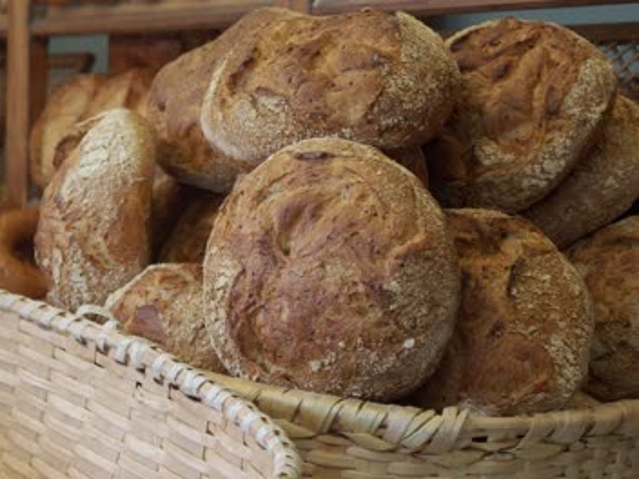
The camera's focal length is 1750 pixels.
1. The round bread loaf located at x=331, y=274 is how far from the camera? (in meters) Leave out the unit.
1.54
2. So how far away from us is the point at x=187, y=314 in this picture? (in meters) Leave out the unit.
1.71
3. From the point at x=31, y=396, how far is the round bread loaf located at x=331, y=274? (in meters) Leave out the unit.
0.35
